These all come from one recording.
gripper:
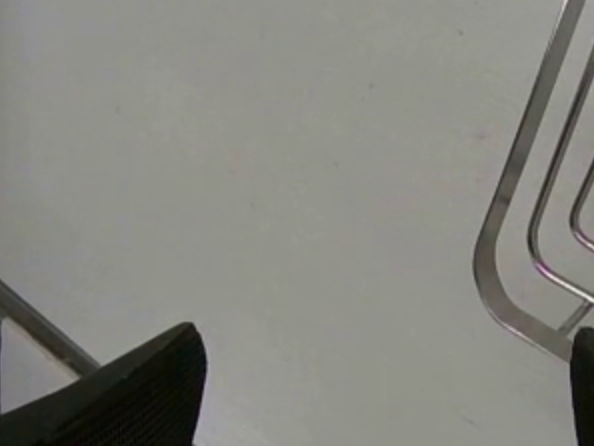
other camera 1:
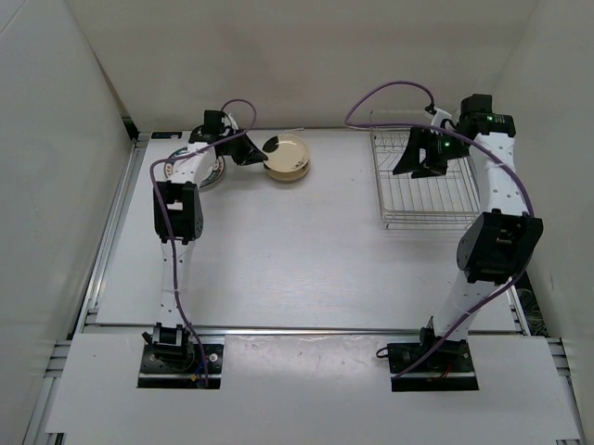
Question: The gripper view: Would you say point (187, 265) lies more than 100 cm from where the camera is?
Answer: No.

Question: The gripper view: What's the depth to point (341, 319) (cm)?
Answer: 44.8

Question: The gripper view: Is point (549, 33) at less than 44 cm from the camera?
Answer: Yes.

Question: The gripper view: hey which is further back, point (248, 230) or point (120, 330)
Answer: point (120, 330)

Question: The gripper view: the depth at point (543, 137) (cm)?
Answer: 34.2

